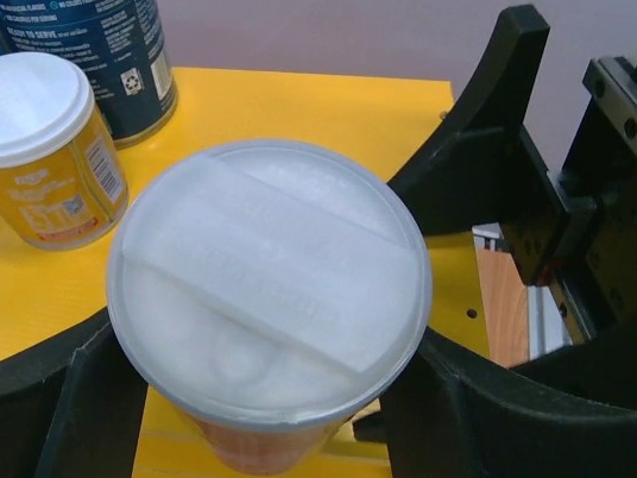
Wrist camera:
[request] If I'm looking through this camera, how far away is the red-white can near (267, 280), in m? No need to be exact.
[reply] The depth is 0.09 meters.
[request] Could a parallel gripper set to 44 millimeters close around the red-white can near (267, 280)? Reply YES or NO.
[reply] NO
